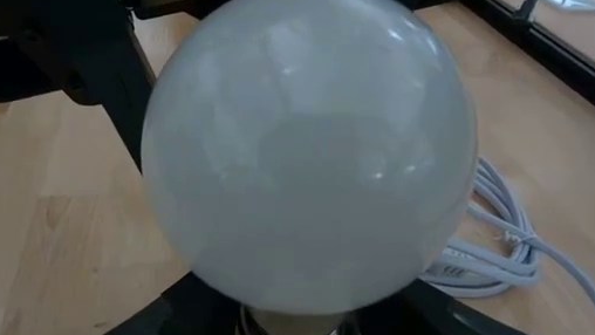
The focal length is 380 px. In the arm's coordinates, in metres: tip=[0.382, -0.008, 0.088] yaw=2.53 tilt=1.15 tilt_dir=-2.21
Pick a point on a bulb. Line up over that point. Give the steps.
Bulb: pixel (309, 132)
Where the gripper would land: (296, 266)
Error right in the picture: about -0.007 m (as if seen from straight overhead; perspective puts the point's pixel right of the landing spot)
Error up in the picture: about -0.018 m (as if seen from straight overhead; perspective puts the point's pixel above the landing spot)
Picture right, in the arm's axes = (cos(yaw), sin(yaw)) = (cos(2.53), sin(2.53)) = (-0.819, 0.574)
Picture up, in the arm's axes = (-sin(yaw), cos(yaw)) = (-0.574, -0.819)
Move = error right * picture right + error up * picture up = -0.007 * (-0.819, 0.574) + (-0.018) * (-0.574, -0.819) = (0.016, 0.011) m
New position = tip + move = (0.382, -0.008) + (0.016, 0.011) = (0.398, 0.003) m
Length of the move = sqrt(0.016^2 + 0.011^2) = 0.019 m
Lined up already (within 0.02 m)? 0.019 < 0.02, so yes
